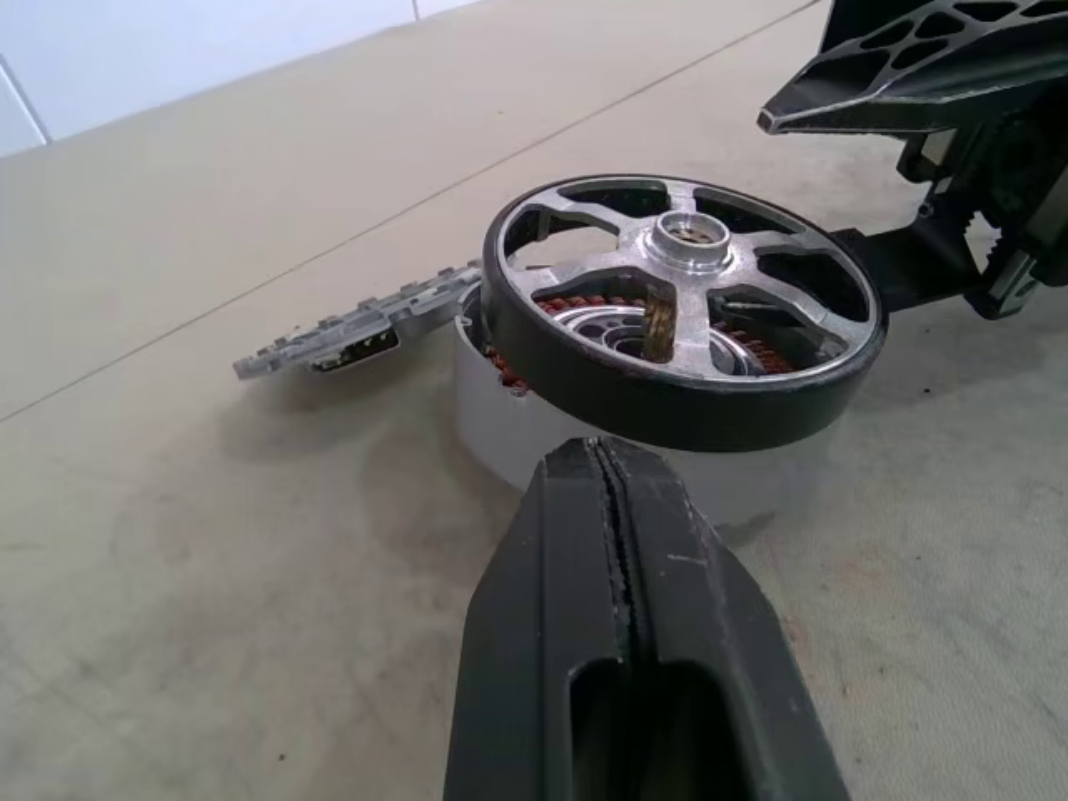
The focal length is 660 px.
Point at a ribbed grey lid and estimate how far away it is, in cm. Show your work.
Pixel: (351, 334)
Edge pixels: (353, 308), (373, 356)
Span in the image = sqrt((373 - 353)^2 + (356 - 308)^2) = 52 px
Actual span: about 1.5 cm
Distance = focal length * actual span / span in the image = 660 * 1.5 / 52 = 19.0 cm
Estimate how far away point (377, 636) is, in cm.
14.6
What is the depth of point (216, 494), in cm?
17.7
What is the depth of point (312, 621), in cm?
14.9
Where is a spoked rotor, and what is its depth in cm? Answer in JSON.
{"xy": [685, 319], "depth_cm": 13.0}
